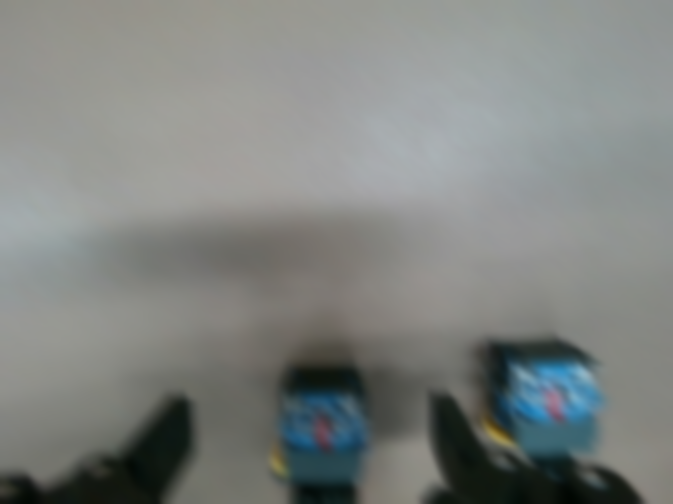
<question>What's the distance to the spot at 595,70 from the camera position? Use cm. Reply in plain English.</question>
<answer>It's 16.3 cm away.</answer>
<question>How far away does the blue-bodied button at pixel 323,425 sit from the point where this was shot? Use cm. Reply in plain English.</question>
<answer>15.8 cm.</answer>
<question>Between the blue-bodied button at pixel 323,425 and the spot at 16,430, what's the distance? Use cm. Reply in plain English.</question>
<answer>Roughly 15.2 cm.</answer>
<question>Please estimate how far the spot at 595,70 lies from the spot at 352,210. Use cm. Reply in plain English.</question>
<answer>Just about 11.3 cm.</answer>
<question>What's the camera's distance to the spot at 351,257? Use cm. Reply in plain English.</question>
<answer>It's roughly 17.7 cm from the lens.</answer>
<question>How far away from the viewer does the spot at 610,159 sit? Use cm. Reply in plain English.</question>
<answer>Its depth is about 16.8 cm.</answer>
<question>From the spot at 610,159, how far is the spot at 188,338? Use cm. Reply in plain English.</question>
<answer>Roughly 19.8 cm in a straight line.</answer>
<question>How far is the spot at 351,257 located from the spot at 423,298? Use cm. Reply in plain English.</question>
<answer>My estimate is 3.6 cm.</answer>
